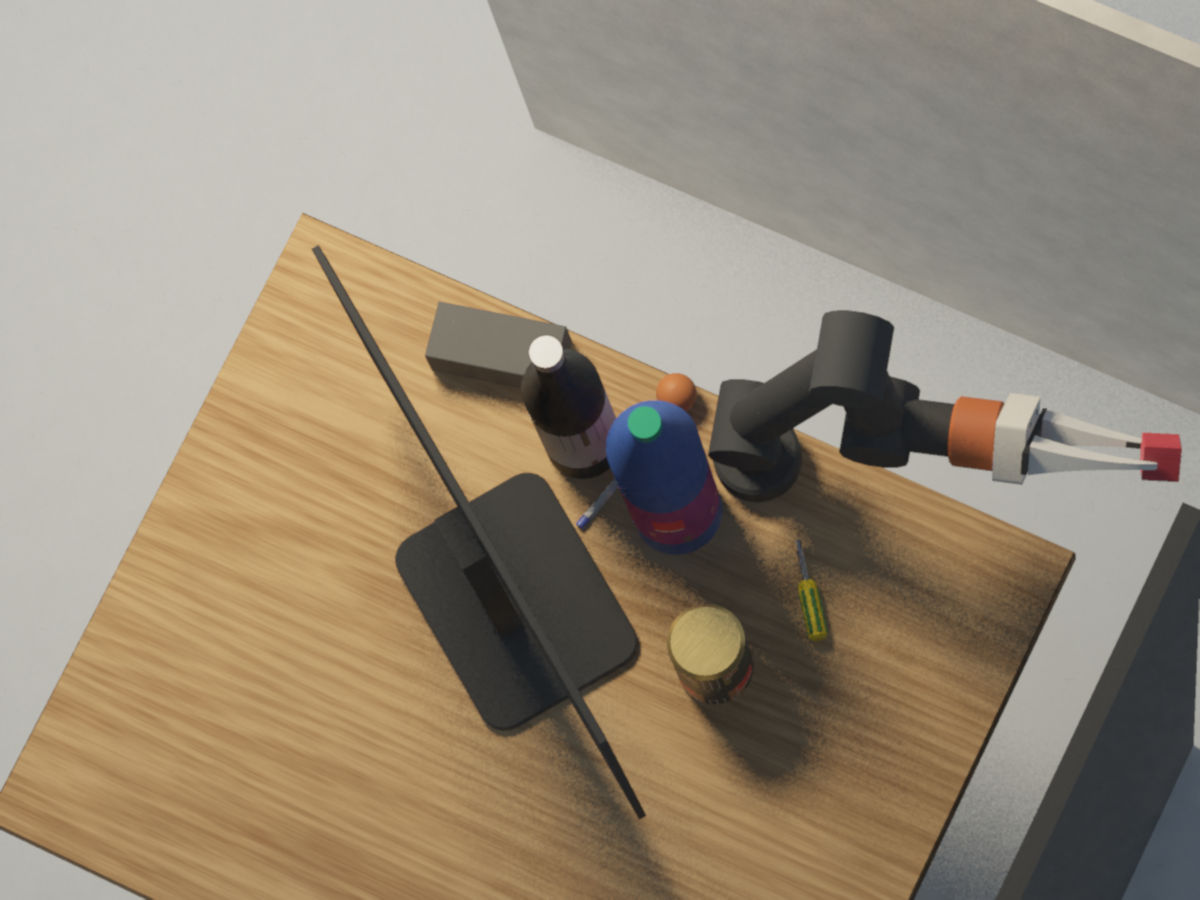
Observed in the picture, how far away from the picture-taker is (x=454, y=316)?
180.27 inches

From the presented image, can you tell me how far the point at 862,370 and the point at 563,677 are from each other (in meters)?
0.378

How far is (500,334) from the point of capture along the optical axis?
4.569 meters

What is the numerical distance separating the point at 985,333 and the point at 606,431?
902 millimetres

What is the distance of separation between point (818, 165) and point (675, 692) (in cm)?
75.3

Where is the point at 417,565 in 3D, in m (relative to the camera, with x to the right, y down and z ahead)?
(-0.178, 0.112, 4.557)

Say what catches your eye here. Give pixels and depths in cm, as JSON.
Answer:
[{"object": "can", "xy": [710, 654], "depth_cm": 439.6}, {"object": "screwdriver", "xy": [810, 601], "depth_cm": 449.4}]

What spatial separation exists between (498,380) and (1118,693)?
0.771 meters

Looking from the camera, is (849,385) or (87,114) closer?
(849,385)

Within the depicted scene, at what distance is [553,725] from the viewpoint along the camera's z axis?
450.8cm

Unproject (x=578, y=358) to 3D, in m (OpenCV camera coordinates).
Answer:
(-0.020, -0.086, 4.388)

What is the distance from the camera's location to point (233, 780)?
452.9cm

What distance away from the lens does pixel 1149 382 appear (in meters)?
5.188

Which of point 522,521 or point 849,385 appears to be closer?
point 849,385

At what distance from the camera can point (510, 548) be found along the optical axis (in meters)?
4.551

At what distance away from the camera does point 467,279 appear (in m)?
5.355

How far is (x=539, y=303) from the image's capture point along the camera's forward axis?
533.7cm

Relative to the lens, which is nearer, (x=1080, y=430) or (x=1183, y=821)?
(x=1080, y=430)
